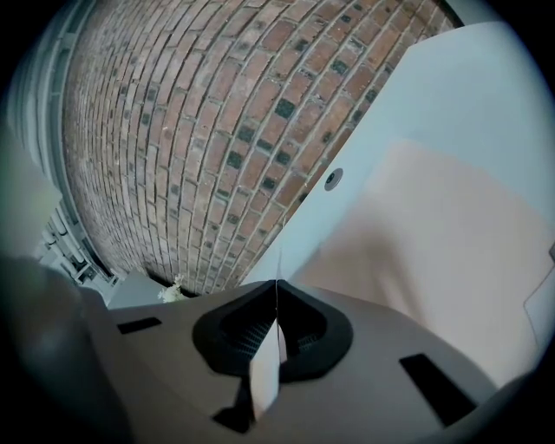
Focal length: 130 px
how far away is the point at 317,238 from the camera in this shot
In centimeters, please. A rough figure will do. Estimated at 24 cm.
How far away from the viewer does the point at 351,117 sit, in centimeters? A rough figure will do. That's 27 cm.
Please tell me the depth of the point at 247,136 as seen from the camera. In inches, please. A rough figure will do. Close to 12 in.
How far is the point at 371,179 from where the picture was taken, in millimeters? It's about 172 mm away.
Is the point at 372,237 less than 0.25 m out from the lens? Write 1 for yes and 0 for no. 1
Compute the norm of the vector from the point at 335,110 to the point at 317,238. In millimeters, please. It comes to 320 mm.
